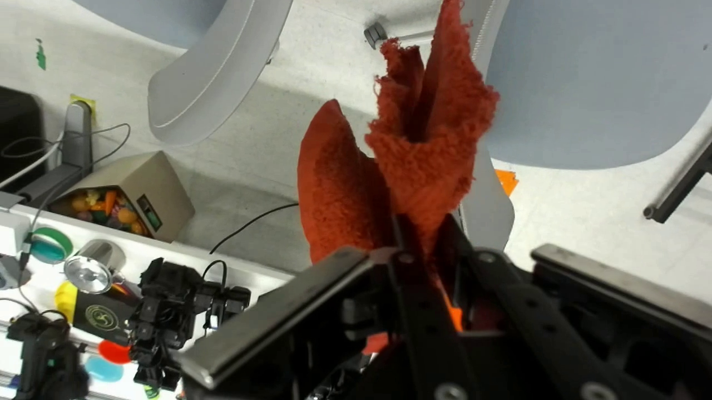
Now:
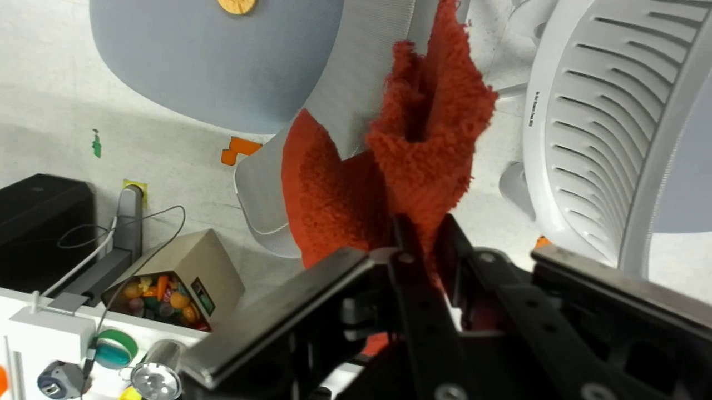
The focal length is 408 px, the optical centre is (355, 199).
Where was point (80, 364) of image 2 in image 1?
[16, 256]
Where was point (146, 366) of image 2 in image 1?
[77, 260]
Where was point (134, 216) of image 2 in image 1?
[83, 132]
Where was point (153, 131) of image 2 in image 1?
[99, 45]
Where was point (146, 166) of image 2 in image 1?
[93, 82]
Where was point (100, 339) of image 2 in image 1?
[35, 235]
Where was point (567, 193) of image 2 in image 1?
hidden
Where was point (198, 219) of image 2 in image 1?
[148, 140]
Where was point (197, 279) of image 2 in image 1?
[143, 195]
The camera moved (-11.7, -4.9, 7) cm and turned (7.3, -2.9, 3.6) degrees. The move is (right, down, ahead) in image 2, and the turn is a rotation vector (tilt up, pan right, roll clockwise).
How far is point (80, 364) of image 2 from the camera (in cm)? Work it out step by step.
Same point in image 1: (16, 256)
Lens distortion: small
With the camera's turn undone = (16, 256) rotated by (-7.3, 2.9, -3.6) degrees = (46, 327)
Shift in y = 327 − 364 = -37 px
Pixels from centre = 327 − 199 = 128 px
Depth = (focal length × move down − pixels from centre × move ahead) ÷ shift = (408 × (-4.9) − 128 × 7) ÷ (-37) = (-1999.2 − 896) ÷ (-37) = -2895.2 ÷ (-37) = 78.2 cm
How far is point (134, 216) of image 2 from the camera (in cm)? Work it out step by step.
Same point in image 1: (83, 132)
Lens distortion: small
With the camera's turn undone = (83, 132) rotated by (-7.3, 2.9, -3.6) degrees = (112, 202)
Shift in x = 112 − 134 = -22 px
Pixels from centre = 112 − 355 = -243 px
Depth = (focal length × move right − pixels from centre × move ahead) ÷ shift = (408 × (-11.7) − (-243) × 7) ÷ (-22) = (-4773.6 − (-1701)) ÷ (-22) = -3072.6 ÷ (-22) = 139.7 cm
